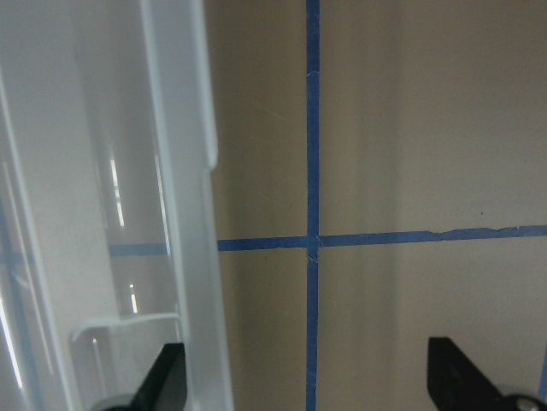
Operator: how far away is the point at (514, 323) from the camera in this shot
Give it in inches.
Robot: I'd say 14.8 in.
Operator: If you measured straight from the point at (510, 45) to the point at (534, 296) with a ruler, what would you get in inches?
Robot: It comes to 9.0 in.
Operator: Can you tell if the point at (319, 284) is more than 27 in away from the camera? (yes/no)
Robot: No.
Operator: Quick one: the point at (273, 154) nearer the lens than the point at (534, 296)? (yes/no)
Robot: Yes.
Operator: How much distance lies between the point at (385, 43) and the point at (497, 174), point to point in inches?
Robot: Around 5.8 in, point to point.
Operator: I need the actual distance from the point at (273, 154) to the point at (514, 323), not the on-screen one. Give it in inches.
Robot: That's roughly 11.1 in.
Operator: The point at (497, 174): less than 30 in from camera? (yes/no)
Robot: Yes.
